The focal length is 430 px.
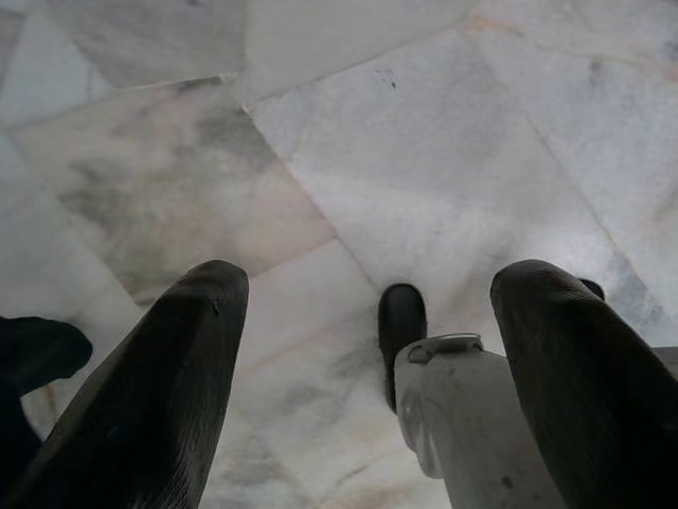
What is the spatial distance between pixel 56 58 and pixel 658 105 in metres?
0.878

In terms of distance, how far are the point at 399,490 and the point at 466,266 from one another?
1.165 feet

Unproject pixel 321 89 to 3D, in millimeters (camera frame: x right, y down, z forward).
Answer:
(-33, -234, 621)

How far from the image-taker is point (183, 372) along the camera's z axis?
2.43 inches

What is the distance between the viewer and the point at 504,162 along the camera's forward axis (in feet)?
2.043

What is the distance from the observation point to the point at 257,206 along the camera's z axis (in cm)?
63.3

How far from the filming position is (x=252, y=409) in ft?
2.131

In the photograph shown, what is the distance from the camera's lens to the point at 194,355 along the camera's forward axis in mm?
65

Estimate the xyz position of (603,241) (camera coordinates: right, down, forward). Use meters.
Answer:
(0.377, -0.016, 0.628)

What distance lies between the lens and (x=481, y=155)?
0.622 meters

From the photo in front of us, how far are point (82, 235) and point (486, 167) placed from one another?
23.99 inches

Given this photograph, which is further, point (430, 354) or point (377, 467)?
point (377, 467)

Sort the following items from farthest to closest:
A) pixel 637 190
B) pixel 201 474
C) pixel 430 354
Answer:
pixel 637 190, pixel 430 354, pixel 201 474

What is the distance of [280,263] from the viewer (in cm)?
63.6

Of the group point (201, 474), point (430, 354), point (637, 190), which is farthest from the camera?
point (637, 190)

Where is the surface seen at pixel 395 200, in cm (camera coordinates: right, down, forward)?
(7.4, -7.4, 62.7)

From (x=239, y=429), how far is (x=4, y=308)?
405 mm

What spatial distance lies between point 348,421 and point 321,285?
8.24 inches

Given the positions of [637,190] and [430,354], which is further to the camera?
[637,190]

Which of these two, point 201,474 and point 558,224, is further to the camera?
point 558,224

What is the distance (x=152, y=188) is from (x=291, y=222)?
0.215m

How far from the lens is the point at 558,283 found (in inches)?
3.32

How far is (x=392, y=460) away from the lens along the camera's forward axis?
0.650 m
